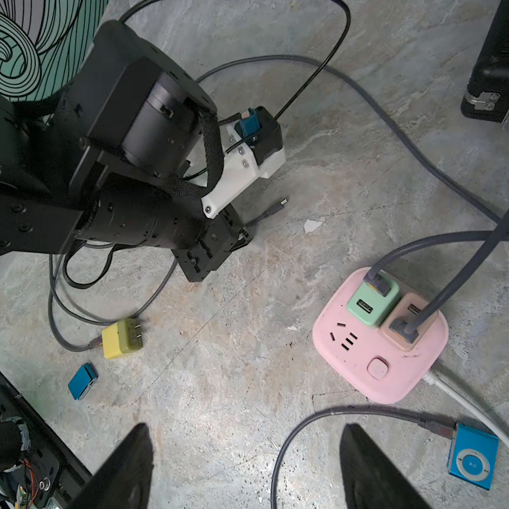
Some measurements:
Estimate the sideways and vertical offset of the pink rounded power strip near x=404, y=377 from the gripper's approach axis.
right by 14.1 centimeters and down by 11.0 centimeters
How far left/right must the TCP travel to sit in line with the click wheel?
right by 19.1 centimeters
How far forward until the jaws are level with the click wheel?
about 9.7 centimeters
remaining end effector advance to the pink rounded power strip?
about 13.7 centimeters
